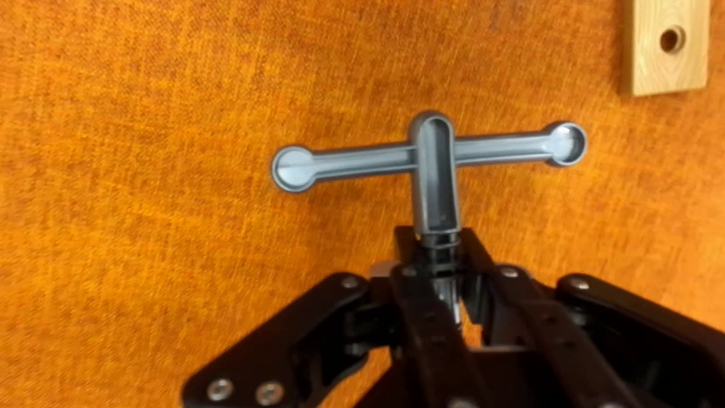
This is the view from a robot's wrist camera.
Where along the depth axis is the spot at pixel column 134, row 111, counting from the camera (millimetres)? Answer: Around 216 millimetres
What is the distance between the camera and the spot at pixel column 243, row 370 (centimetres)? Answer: Around 8.7 centimetres
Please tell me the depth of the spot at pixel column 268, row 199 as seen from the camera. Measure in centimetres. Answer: Around 23.0 centimetres
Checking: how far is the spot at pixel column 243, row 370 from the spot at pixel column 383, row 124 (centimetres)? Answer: Around 16.3 centimetres
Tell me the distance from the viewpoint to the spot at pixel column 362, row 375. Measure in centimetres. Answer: Around 25.7 centimetres
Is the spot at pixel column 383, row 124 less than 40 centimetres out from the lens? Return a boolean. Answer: True
